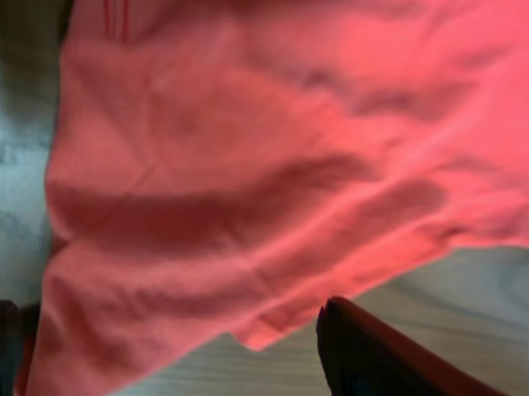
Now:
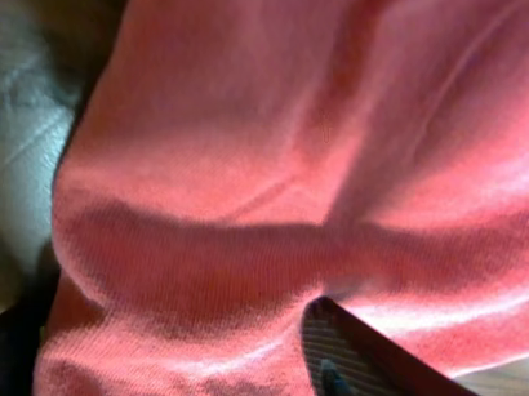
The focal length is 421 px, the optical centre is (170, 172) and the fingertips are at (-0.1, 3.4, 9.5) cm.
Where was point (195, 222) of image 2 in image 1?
[111, 197]
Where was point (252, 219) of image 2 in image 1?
[143, 191]
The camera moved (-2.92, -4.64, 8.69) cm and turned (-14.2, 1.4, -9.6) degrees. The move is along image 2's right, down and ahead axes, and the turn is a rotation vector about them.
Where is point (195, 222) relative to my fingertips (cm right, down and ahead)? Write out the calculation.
In image 1: (111, 197)
Lens distortion: small
Corrected for the turn = (111, 197) rotated by (14.2, -1.4, 9.6) degrees = (105, 81)
Shift in y = 81 - 222 = -141 px
Pixels from centre = 81 - 172 = -91 px
Depth = (focal length * move down - pixels from centre * move ahead) / shift = (421 * (-4.64) - (-91) * 8.69) / (-141) = (-1953.44 - (-790.79)) / (-141) = -1162.65 / (-141) = 8.2 cm
Right of the camera = (x - centre x) * depth / focal length = (195 - 170) * 8.2 / 421 = 0.5 cm
Down from the camera = (y - centre y) * depth / focal length = (222 - 172) * 8.2 / 421 = 1.0 cm
From the fingertips = (right, down, depth) - fingertips = (0.5, 1.0, 8.2) - (-0.1, 3.4, 9.5) = (0.6, -2.4, -1.3) cm
Between the fingers? no
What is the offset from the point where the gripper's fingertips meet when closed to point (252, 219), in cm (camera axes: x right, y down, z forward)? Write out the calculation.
In image 1: (143, 191)
Lens distortion: small
Corrected for the turn = (143, 191) rotated by (14.2, -1.4, 9.6) degrees = (138, 80)
Shift in y = 80 - 219 = -139 px
Pixels from centre = 80 - 172 = -92 px
Depth = (focal length * move down - pixels from centre * move ahead) / shift = (421 * (-4.64) - (-92) * 8.69) / (-139) = (-1953.44 - (-799.48)) / (-139) = -1153.96 / (-139) = 8.3 cm
Right of the camera = (x - centre x) * depth / focal length = (252 - 170) * 8.3 / 421 = 1.6 cm
Down from the camera = (y - centre y) * depth / focal length = (219 - 172) * 8.3 / 421 = 0.9 cm
From the fingertips = (right, down, depth) - fingertips = (1.6, 0.9, 8.3) - (-0.1, 3.4, 9.5) = (1.7, -2.5, -1.2) cm
Between the fingers? no
